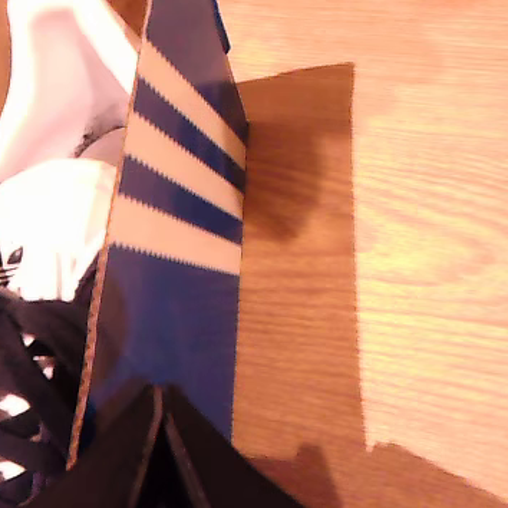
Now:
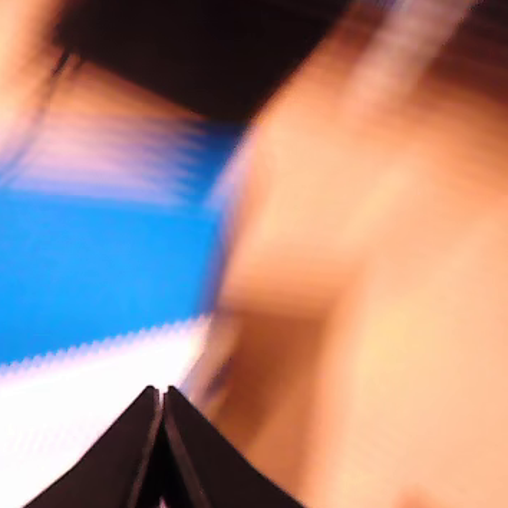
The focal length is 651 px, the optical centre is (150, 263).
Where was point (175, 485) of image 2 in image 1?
on the gripper
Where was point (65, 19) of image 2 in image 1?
out of view
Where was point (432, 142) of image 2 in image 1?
out of view
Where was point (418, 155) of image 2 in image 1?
out of view
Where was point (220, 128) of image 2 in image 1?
out of view
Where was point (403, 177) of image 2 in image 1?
out of view
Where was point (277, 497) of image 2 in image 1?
on the gripper
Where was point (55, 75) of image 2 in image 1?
out of view
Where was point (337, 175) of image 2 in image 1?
out of view
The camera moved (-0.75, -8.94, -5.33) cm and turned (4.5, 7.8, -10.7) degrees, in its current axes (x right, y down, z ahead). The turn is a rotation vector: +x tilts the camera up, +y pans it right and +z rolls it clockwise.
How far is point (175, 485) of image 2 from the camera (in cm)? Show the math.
Match in image 1: it moves with the camera, so can't triangulate
Estimated depth ≈ 10.4 cm
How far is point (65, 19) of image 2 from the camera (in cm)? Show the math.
Match in image 1: out of view, so can't triangulate
Estimated depth ≈ 54.6 cm
